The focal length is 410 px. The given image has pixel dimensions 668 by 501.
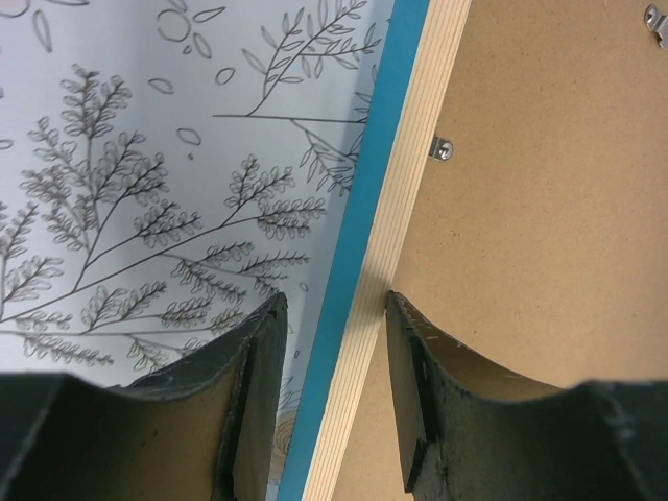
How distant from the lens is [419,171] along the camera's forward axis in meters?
0.136

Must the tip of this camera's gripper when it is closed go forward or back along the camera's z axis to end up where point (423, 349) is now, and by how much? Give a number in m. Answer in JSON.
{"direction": "back", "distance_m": 0.057}

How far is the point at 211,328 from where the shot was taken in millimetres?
145

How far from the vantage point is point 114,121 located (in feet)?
0.367

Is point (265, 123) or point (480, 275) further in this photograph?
point (480, 275)

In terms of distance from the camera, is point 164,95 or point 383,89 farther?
point 383,89

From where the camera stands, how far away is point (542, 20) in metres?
0.150

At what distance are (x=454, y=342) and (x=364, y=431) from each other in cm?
10.6

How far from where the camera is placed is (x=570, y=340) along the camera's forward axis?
232 mm

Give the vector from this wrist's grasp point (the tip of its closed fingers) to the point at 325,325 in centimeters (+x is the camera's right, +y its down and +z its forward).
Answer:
(-0.4, 0.9, 0.9)

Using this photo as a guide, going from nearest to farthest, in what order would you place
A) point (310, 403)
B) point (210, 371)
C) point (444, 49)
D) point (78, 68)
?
point (210, 371) < point (78, 68) < point (444, 49) < point (310, 403)

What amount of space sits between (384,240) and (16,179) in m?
0.107

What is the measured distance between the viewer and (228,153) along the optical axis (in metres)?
0.128

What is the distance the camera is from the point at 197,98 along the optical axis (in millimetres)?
119

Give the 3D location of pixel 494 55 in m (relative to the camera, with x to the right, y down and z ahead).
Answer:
(0.056, -0.071, 0.147)

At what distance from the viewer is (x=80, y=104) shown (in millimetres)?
108

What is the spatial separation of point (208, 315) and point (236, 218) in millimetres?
36

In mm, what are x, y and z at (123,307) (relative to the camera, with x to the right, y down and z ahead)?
(-69, 18, 130)

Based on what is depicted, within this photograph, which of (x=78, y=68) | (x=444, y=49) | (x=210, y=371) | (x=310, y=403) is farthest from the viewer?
(x=310, y=403)

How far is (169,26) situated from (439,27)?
0.256 ft

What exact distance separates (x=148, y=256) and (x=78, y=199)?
25mm

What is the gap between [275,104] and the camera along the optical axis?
0.129m

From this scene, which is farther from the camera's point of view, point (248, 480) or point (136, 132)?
point (136, 132)

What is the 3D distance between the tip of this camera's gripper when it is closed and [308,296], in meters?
0.014

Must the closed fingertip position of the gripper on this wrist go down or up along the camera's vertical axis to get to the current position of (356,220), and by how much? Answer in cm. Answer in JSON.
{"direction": "up", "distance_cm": 3.0}

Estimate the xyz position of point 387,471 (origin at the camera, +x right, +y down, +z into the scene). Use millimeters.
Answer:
(23, 108, 199)

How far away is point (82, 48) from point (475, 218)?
0.469 feet
